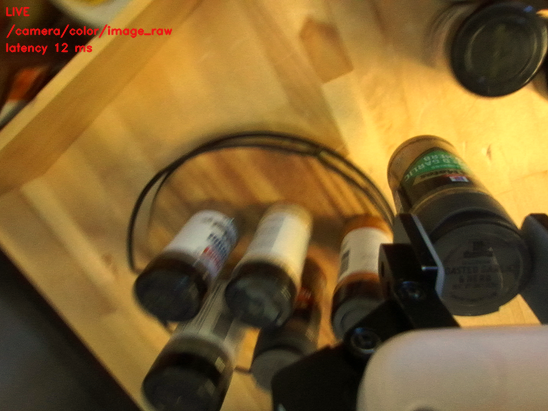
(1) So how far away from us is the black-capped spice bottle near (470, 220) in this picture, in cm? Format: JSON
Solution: {"estimate_cm": 13.9}
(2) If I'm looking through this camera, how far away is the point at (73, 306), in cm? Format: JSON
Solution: {"estimate_cm": 47.4}
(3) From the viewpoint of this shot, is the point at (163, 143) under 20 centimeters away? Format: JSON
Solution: {"estimate": false}
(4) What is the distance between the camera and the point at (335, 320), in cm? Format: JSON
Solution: {"estimate_cm": 24.0}
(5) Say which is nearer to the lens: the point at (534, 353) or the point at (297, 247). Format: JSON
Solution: {"estimate": "point at (534, 353)"}
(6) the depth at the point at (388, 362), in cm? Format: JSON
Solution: {"estimate_cm": 7.4}
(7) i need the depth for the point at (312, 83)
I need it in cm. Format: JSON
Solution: {"estimate_cm": 31.0}
